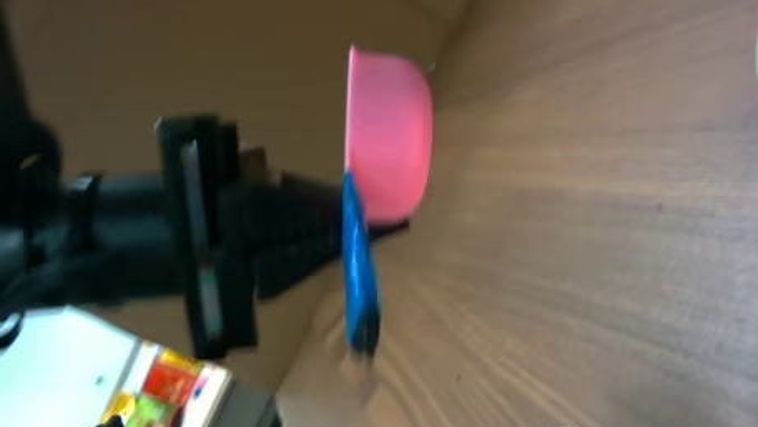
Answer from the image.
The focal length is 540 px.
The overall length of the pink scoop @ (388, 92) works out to 0.066 m.
